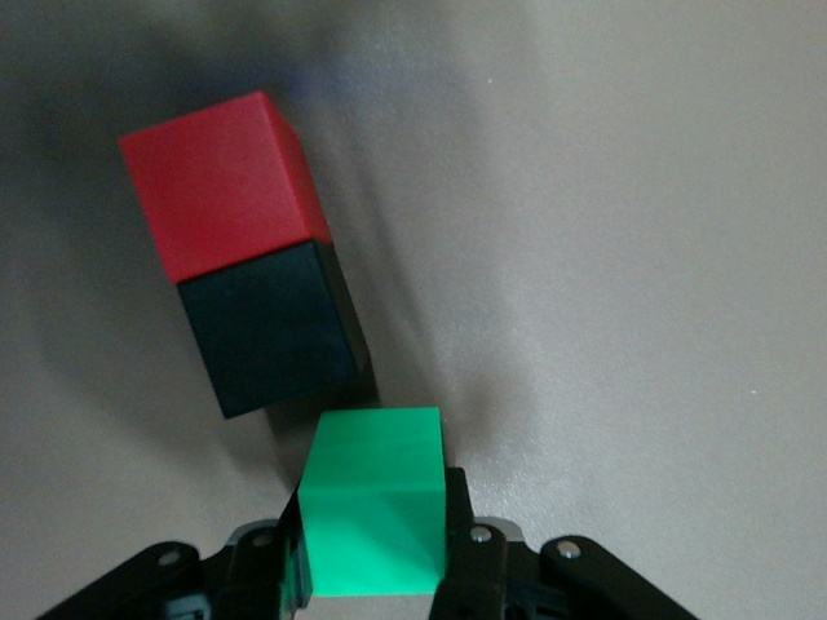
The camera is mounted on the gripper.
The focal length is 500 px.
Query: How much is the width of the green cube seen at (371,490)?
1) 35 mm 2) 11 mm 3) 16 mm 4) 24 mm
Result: 1
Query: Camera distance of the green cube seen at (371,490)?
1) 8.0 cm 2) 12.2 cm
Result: 2
